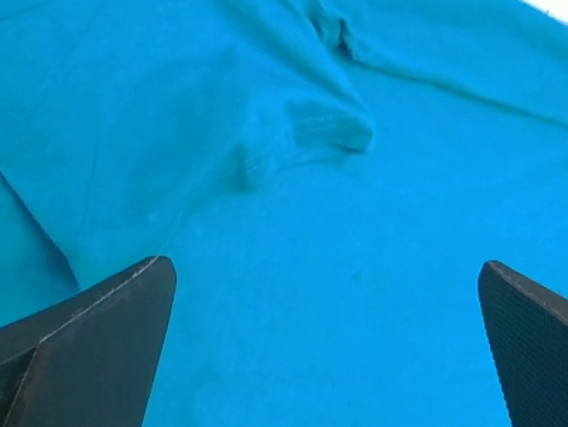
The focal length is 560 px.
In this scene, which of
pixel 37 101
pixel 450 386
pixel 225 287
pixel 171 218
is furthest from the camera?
pixel 450 386

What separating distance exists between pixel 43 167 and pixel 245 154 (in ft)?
0.271

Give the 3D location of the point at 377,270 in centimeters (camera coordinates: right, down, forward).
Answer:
(5.4, 3.2, 31.2)

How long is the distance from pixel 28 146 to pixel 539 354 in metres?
0.195

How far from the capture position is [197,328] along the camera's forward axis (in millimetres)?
263

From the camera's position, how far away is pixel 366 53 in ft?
0.948

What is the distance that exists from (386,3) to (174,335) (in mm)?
202

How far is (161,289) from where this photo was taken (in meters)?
0.148

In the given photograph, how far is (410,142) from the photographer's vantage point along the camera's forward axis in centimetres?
31.5

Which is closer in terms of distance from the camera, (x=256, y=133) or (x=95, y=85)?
(x=95, y=85)

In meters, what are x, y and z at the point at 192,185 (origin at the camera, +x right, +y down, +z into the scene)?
(-0.039, -0.012, 0.245)

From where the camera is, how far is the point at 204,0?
24.8cm

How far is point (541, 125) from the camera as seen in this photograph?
37.2 cm

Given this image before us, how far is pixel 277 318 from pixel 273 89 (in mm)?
114

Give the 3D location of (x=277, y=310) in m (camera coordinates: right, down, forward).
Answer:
(-0.003, 0.049, 0.283)

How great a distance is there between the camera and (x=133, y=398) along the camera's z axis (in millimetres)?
126

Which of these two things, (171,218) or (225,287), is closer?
(171,218)

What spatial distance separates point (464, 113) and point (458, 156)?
0.087ft

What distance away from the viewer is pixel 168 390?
25.9 centimetres

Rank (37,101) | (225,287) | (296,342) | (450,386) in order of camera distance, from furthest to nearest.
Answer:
(450,386) > (296,342) > (225,287) > (37,101)

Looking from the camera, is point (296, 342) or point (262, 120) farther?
point (296, 342)

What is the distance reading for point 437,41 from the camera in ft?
1.030

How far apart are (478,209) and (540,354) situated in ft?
0.851
